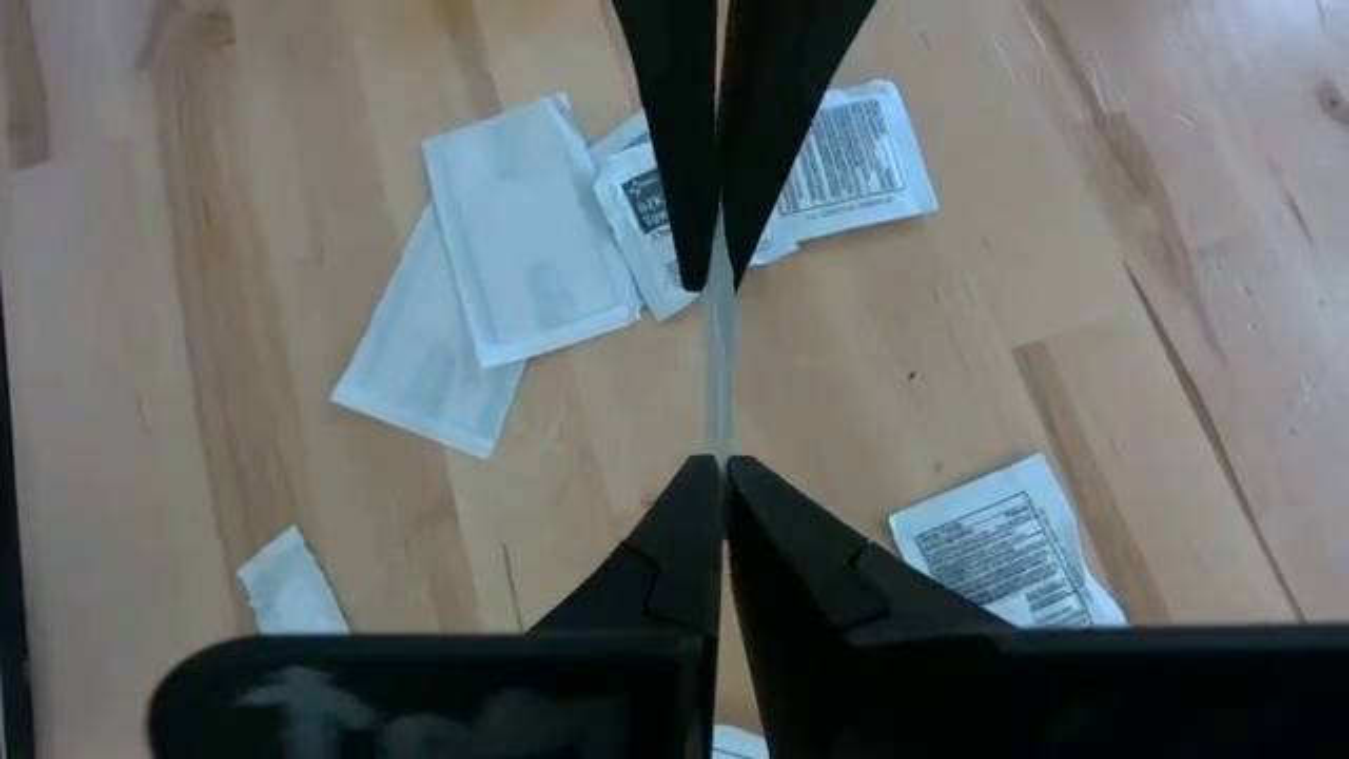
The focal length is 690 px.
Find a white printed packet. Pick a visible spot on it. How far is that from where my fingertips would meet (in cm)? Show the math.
Where the fingertips would meet: at (738, 497), depth: about 10.9 cm
White printed packet: at (540, 275), depth: about 22.4 cm
Forward = object depth - fingertip depth = 22.4 - 10.9 = 11.5 cm
Right of the fingertips: about -5.3 cm
Down from the fingertips: about -5.2 cm
Straight-line distance = sqrt(forward^2 + right^2 + down^2) = sqrt(11.5^2 + (-5.3)^2 + (-5.2)^2) = 13.7 cm
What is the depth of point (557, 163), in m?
0.232
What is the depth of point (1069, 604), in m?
0.189
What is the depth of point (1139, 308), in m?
0.208
